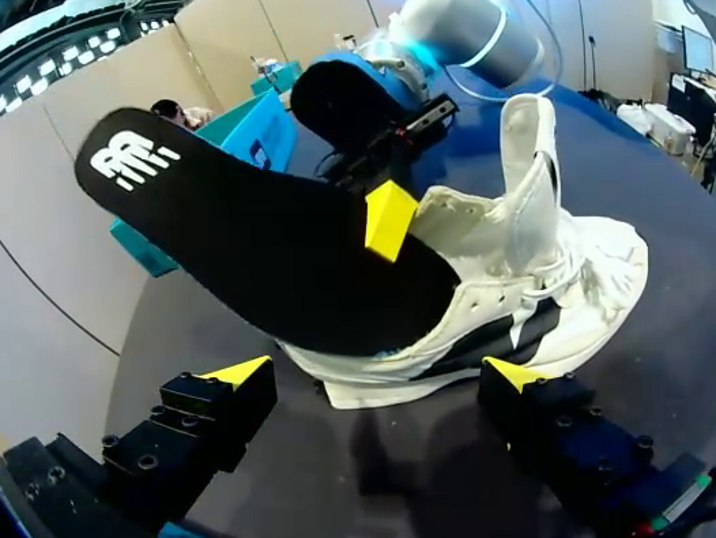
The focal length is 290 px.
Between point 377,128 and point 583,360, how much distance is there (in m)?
0.226

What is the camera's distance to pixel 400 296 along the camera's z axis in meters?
0.154

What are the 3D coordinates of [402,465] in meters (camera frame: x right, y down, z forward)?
(0.029, 0.141, 0.169)

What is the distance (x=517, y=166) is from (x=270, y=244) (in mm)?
123

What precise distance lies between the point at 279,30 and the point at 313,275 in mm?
2409

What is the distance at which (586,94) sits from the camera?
4.579 feet

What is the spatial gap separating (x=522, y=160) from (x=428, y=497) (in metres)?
0.216

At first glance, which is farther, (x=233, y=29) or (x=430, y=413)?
(x=233, y=29)

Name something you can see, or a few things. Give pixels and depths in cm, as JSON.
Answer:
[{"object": "shoe", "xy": [551, 279], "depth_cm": 12.1}]

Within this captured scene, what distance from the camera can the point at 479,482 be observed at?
0.464 ft

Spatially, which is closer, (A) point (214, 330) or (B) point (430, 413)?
(B) point (430, 413)

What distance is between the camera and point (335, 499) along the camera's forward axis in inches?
6.52

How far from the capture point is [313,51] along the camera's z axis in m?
1.716

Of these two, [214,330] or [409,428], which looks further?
[214,330]

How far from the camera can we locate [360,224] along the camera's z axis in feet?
0.495

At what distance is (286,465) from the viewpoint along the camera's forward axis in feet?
0.636

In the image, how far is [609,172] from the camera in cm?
24.8

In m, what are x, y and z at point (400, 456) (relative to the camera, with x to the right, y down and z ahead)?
(0.028, 0.136, 0.174)
